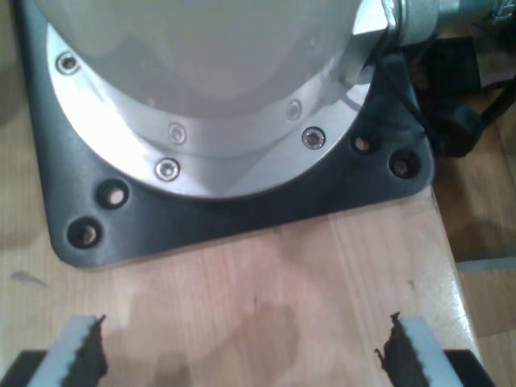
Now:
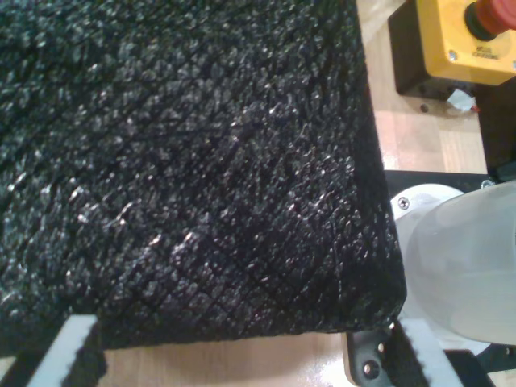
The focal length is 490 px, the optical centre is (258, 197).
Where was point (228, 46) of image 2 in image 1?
out of view
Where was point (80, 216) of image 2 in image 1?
out of view
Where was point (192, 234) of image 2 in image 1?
out of view
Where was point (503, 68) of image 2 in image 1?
out of view
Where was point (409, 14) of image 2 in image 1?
out of view
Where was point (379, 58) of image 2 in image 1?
out of view
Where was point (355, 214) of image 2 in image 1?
out of view
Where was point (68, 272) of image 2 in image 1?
out of view
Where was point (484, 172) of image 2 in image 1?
out of view
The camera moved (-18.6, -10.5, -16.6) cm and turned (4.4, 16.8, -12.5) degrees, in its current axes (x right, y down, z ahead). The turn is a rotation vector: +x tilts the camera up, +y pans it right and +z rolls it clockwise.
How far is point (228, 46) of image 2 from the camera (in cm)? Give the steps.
Same point in image 1: out of view, so can't triangulate
Estimated depth: about 23.4 cm
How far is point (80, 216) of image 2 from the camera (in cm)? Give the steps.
Same point in image 1: out of view, so can't triangulate
Estimated depth: about 18.7 cm
